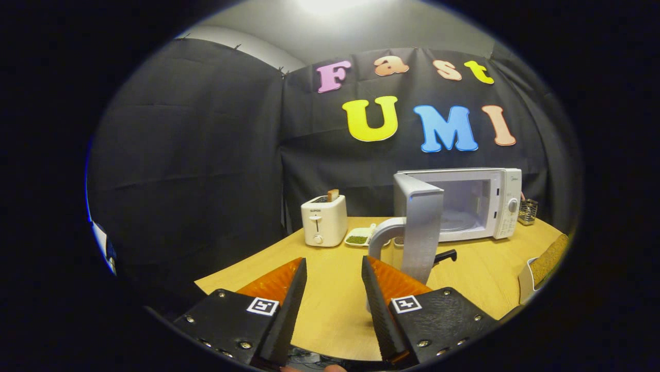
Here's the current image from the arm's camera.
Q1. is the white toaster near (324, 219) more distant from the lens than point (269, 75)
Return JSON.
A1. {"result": false}

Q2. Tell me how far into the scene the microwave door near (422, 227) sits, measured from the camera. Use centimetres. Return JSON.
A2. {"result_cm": 12}

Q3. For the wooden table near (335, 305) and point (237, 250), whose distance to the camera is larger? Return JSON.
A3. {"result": "point (237, 250)"}

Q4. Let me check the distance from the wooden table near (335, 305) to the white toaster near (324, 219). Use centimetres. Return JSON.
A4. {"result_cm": 31}

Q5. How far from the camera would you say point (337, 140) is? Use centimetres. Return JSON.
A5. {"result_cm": 92}

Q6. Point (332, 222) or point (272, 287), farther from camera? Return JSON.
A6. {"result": "point (332, 222)"}

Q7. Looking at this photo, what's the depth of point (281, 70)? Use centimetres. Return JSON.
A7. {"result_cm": 105}

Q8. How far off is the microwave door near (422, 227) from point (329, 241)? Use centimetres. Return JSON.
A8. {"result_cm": 44}

